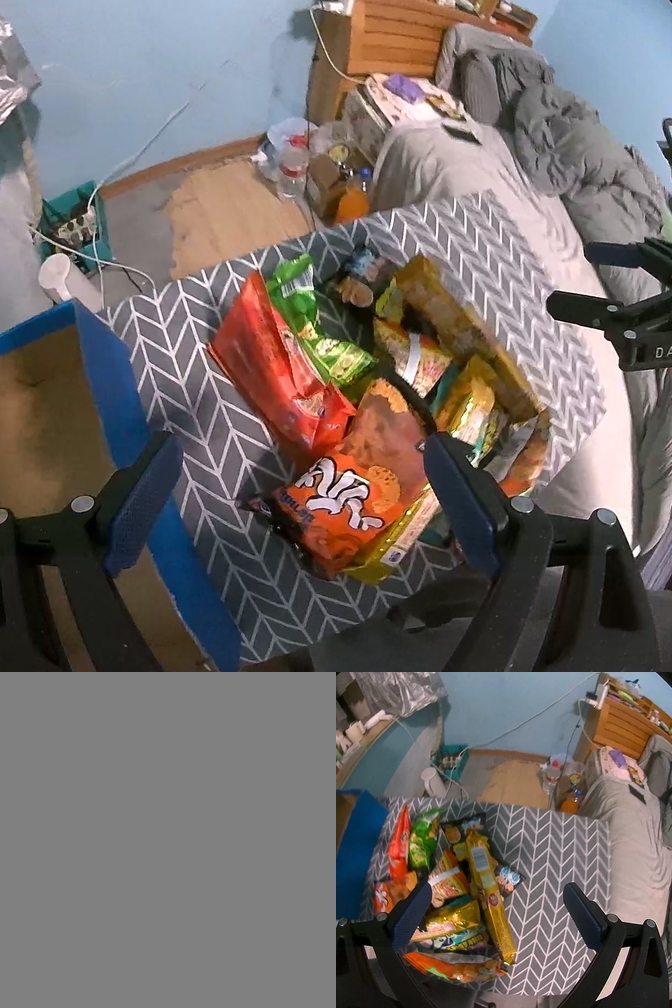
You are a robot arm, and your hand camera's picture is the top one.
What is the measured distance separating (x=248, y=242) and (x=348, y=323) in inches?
36.91

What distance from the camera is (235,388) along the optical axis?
0.292 meters

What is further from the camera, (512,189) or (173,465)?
(512,189)

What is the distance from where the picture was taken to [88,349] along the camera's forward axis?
177mm

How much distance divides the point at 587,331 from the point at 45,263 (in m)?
1.592

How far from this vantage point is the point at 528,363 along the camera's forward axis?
1.219ft

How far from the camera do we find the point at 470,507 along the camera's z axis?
0.079 m

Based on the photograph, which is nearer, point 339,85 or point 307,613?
point 307,613

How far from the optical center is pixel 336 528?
0.718 ft

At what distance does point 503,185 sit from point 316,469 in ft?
3.379

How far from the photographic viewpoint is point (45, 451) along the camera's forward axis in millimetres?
220

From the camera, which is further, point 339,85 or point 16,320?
point 339,85

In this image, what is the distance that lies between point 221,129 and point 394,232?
1.169 m

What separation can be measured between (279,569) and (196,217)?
1.218m

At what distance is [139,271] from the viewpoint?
101.5 centimetres

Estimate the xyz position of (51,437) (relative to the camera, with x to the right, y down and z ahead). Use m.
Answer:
(-0.273, 0.099, 0.227)

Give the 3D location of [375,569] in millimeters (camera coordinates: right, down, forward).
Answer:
(38, 192, 228)

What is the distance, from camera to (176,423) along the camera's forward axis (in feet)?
0.880

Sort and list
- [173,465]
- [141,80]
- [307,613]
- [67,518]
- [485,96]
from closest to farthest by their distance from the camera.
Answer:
[67,518] → [173,465] → [307,613] → [141,80] → [485,96]

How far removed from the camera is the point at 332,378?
26.8 centimetres

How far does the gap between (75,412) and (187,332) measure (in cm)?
14.2

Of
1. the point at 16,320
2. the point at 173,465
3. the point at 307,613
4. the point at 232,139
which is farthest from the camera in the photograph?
the point at 232,139

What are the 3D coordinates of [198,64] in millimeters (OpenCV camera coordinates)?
(-443, -950, 798)
